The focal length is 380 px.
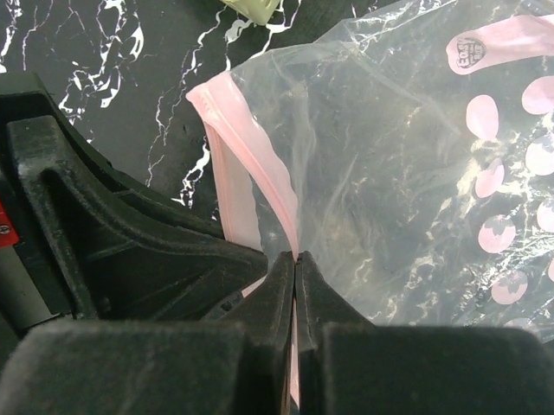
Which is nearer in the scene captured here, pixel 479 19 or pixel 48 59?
pixel 479 19

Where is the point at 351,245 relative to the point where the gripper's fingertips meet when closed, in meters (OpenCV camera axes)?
(0.054, 0.011, 0.159)

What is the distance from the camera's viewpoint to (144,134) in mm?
341

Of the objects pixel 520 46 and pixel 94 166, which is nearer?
pixel 94 166

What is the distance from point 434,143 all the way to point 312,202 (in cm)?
10.5

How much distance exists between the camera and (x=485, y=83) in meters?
0.266

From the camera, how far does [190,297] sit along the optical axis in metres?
0.155

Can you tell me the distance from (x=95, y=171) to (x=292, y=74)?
7.94 inches

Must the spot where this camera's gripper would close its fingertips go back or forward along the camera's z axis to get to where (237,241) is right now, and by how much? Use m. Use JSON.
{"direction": "forward", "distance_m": 0.019}

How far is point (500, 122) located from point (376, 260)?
0.141 meters

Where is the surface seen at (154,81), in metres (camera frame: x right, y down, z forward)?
(-0.105, -0.109, 0.332)

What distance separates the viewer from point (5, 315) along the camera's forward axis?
100 millimetres

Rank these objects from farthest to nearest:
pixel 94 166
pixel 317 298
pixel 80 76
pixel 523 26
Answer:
pixel 80 76, pixel 523 26, pixel 94 166, pixel 317 298

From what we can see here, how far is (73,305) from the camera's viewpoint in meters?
0.114

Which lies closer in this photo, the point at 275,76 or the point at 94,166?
the point at 94,166

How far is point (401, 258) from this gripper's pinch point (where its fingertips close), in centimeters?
17.9

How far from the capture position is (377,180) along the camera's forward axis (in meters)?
0.295

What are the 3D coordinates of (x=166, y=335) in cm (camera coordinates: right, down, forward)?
(-1.0, 1.2, 3.5)

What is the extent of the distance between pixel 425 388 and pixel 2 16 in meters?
0.464

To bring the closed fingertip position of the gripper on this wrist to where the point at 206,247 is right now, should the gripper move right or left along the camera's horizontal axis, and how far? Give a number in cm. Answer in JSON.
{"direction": "left", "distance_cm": 3.5}

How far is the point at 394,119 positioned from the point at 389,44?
0.181 ft

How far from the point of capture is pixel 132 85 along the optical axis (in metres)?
0.338

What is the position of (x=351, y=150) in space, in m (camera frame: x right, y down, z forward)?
(0.060, -0.045, 0.295)

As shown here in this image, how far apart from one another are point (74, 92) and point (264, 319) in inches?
13.79

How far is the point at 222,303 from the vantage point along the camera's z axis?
0.173m

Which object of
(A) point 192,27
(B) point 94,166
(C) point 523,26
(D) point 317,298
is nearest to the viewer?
(D) point 317,298

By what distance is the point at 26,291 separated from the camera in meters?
0.102
